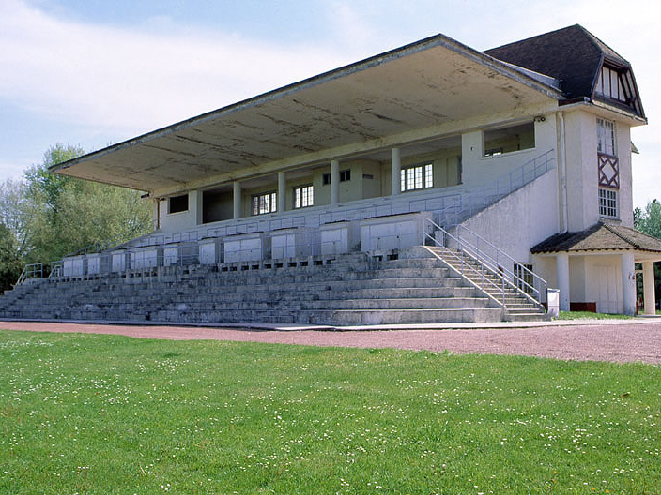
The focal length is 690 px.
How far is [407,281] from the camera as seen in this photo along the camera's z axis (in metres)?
22.9

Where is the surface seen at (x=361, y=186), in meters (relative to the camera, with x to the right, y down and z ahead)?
(1.78, -3.60, 40.19)

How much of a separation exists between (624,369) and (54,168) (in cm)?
4319

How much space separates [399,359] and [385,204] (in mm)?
23989

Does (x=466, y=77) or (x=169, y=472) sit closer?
(x=169, y=472)

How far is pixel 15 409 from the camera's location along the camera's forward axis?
7.58 metres

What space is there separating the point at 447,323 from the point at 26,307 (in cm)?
2531

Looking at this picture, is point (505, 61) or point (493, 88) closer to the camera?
point (493, 88)

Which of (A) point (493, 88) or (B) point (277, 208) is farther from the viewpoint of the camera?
(B) point (277, 208)

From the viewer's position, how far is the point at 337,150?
129 ft

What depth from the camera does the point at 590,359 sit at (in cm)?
1039

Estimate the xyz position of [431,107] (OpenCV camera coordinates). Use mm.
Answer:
(4539, -6315, 30935)

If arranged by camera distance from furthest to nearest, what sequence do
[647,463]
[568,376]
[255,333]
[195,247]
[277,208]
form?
[277,208], [195,247], [255,333], [568,376], [647,463]

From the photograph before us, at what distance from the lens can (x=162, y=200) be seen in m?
53.0

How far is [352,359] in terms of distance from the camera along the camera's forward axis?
11.1 m

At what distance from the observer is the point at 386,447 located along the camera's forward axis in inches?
228

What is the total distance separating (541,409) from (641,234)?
2804cm

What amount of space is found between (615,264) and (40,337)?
968 inches

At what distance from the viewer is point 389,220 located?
2721cm

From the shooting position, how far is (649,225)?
58763 millimetres

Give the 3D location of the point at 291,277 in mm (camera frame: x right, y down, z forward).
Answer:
(-1512, 1183, 26652)

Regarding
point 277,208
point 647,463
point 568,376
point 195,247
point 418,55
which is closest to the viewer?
point 647,463

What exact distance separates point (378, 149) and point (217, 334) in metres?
20.8
